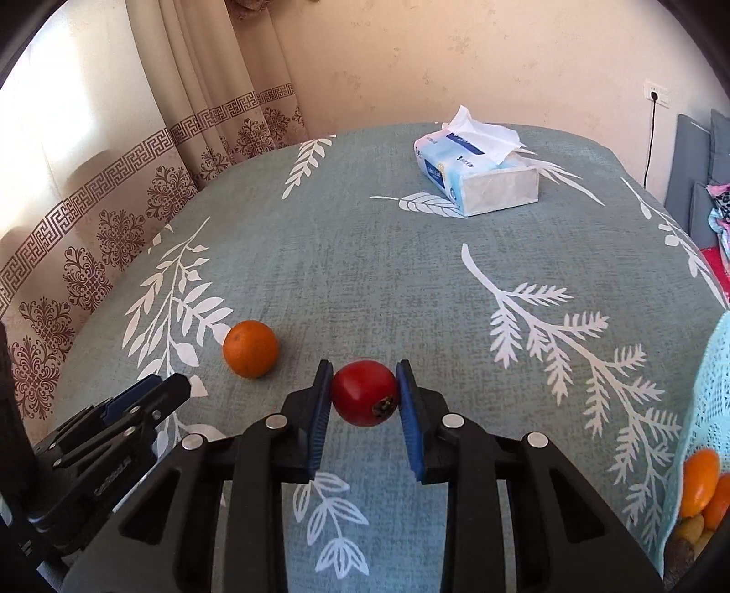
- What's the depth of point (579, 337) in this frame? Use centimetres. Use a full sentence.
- Point (579, 337) lies at roughly 14.0 centimetres from the camera.
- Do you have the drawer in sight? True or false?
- false
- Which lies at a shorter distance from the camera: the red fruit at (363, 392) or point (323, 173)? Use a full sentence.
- In the comparison between the red fruit at (363, 392) and point (323, 173), the closer to the camera is the red fruit at (363, 392).
